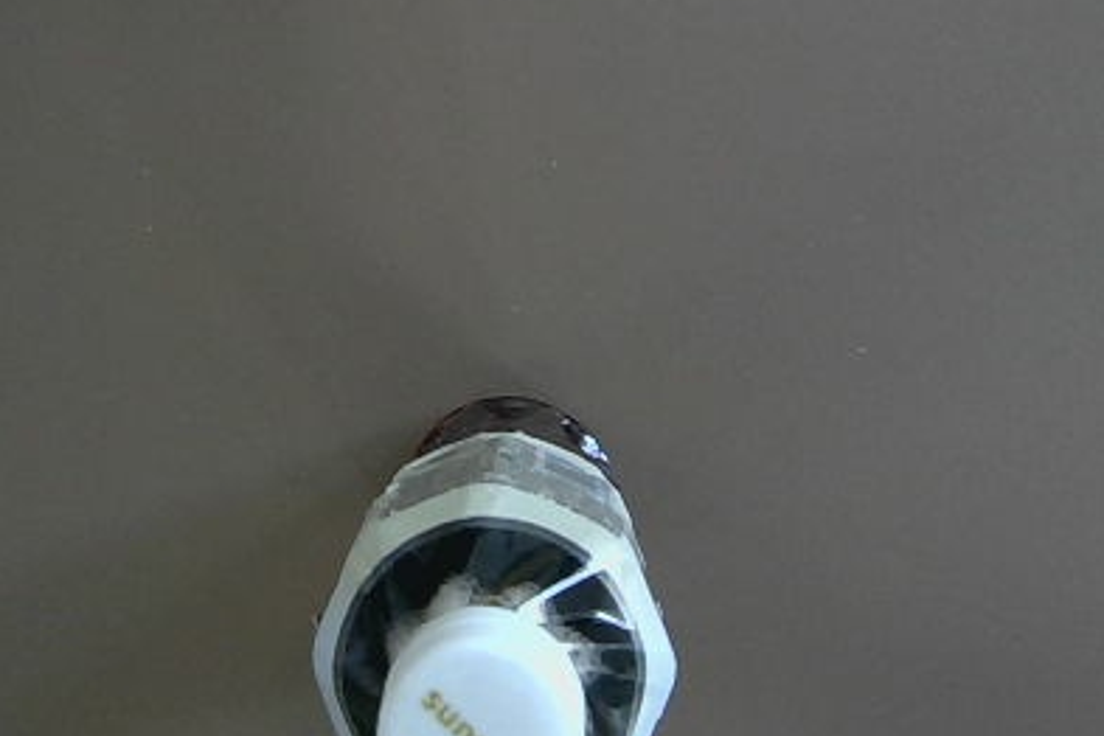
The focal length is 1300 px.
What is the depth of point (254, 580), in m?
0.399
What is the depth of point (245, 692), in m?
0.397
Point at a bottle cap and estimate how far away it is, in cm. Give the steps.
Pixel: (484, 706)
Edge pixels: (377, 728), (585, 728)
Apparent size = 585 - 377 = 208 px
Actual size ≈ 3.0 cm
Distance from the camera = focal length × actual size / apparent size = 1300 × 3.0 / 208 = 18.8 cm
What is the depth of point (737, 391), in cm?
38.9
